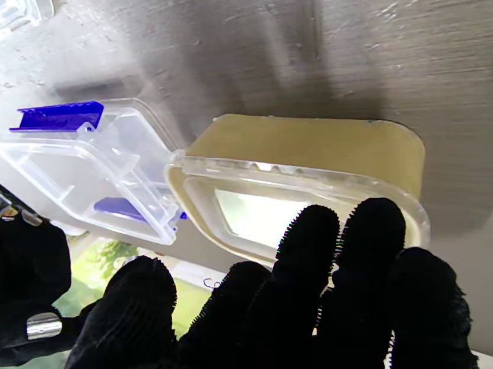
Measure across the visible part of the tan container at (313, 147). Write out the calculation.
Physical span: about 16.0 cm
Edge pixels: (170, 189), (420, 189)
Span in the image = 420 - 170 = 250 px
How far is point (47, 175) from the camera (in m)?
0.41
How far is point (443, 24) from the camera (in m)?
0.13
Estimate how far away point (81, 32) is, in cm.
24.1
